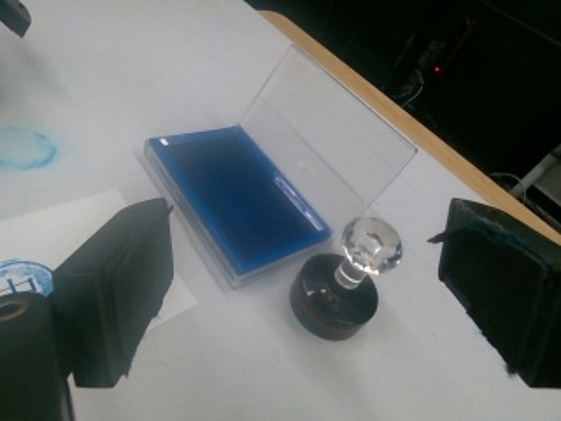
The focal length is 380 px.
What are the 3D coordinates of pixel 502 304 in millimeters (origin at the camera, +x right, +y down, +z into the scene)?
(45, 19, 78)

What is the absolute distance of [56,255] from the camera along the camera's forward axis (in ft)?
0.711

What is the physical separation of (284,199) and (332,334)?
10.7 cm

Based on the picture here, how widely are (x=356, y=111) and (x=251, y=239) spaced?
12.0 centimetres

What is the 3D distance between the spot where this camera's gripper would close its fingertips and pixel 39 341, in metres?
0.073

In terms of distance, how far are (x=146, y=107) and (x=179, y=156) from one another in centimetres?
8.6

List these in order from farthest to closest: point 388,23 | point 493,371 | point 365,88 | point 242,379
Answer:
point 388,23
point 365,88
point 493,371
point 242,379

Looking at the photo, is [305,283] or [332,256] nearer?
[305,283]

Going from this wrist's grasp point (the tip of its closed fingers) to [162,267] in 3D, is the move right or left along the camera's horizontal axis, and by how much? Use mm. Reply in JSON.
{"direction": "left", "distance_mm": 35}

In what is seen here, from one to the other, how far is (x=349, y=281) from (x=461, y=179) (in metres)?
0.319

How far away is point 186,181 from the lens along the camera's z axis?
0.271m

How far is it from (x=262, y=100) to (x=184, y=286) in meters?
0.176

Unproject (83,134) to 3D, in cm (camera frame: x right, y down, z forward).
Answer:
(-15.3, -5.9, 29.2)

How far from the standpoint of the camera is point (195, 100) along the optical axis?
372 mm

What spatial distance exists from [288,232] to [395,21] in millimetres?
1467

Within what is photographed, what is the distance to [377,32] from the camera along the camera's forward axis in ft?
4.779

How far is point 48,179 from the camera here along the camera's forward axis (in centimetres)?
25.2

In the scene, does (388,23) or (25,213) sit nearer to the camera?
(25,213)

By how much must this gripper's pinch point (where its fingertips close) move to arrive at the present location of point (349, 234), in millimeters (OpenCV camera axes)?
(30, 6, 93)

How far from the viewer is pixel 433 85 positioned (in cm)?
192.0

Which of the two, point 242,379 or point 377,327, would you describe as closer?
point 242,379

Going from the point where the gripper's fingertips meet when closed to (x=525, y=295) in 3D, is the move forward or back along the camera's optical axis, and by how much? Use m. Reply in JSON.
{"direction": "back", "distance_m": 0.040}

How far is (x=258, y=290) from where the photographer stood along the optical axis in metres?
0.244

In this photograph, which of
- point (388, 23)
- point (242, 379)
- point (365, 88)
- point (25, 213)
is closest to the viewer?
point (242, 379)

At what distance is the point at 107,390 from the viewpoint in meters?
0.178

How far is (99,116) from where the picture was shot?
12.26 inches

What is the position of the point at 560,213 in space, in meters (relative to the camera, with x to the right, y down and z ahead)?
(1.119, 0.011, 1.527)
